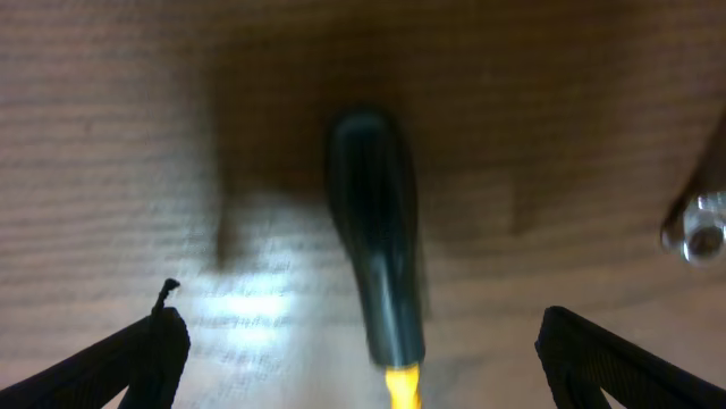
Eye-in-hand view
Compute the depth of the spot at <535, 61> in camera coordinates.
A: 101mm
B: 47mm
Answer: A
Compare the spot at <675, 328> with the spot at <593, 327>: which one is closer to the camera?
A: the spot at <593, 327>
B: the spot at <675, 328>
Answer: A
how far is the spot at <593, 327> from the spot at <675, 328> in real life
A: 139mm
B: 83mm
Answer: B
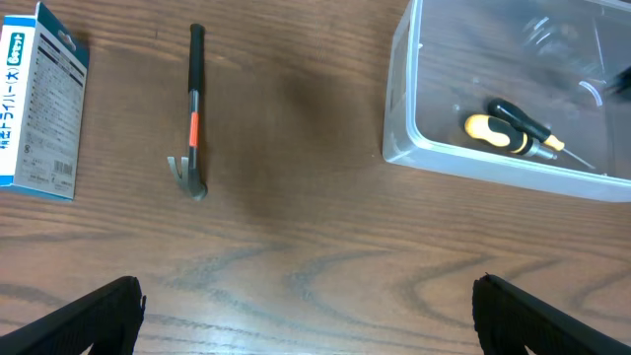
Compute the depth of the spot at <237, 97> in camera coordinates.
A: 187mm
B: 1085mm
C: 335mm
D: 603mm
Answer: C
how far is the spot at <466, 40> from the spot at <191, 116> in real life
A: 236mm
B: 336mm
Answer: B
